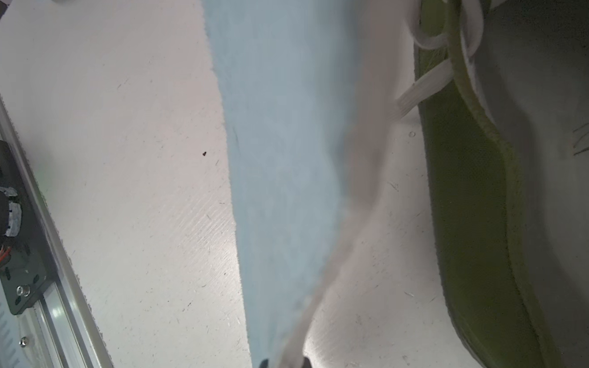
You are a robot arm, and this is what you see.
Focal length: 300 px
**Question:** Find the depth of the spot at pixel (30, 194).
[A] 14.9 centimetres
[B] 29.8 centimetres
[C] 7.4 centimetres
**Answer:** B

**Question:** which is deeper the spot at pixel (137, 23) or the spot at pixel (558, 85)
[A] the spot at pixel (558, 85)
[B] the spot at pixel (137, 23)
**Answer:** B

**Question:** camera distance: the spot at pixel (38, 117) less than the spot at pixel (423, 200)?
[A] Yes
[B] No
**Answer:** B

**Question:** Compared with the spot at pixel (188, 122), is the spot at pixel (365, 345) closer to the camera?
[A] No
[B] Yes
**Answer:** B

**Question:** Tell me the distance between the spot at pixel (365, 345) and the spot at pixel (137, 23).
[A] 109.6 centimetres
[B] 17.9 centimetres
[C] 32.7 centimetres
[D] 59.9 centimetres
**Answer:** C

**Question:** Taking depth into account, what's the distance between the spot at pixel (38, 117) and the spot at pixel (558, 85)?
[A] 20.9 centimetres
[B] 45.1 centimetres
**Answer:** B

